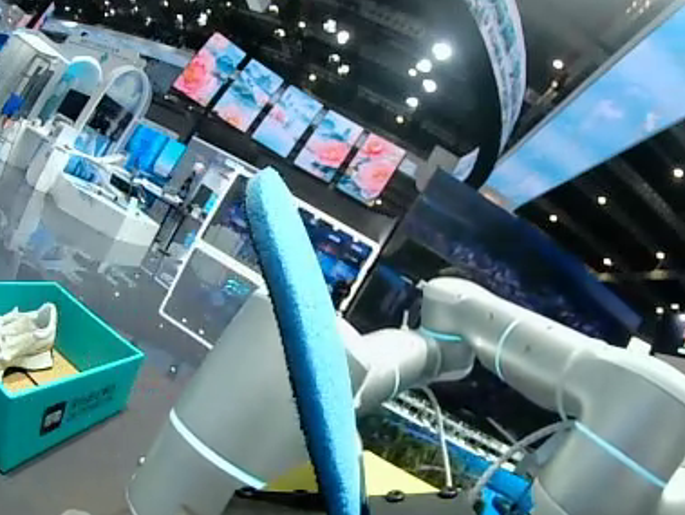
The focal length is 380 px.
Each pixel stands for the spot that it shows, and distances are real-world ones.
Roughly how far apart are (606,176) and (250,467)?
241.79 inches

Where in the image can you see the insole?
[311, 407]

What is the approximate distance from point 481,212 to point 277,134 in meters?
5.516

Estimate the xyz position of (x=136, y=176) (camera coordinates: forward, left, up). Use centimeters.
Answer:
(546.7, 330.6, 141.0)

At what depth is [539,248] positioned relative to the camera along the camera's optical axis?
2.205 metres

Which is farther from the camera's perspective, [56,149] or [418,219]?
[56,149]

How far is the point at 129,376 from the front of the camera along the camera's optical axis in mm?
635

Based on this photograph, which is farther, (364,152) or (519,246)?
(364,152)

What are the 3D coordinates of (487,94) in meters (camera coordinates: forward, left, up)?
(4.698, -1.925, 2.313)

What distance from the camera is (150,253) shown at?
538.3 centimetres

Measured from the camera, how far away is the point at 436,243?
2237 mm

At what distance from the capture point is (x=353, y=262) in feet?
21.122

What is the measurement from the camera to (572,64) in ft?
12.227

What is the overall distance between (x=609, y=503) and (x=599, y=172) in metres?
6.000

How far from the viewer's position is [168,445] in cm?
18.5

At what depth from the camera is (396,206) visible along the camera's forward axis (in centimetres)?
686.0

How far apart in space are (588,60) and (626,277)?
4345mm

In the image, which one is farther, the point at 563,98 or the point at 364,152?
the point at 364,152
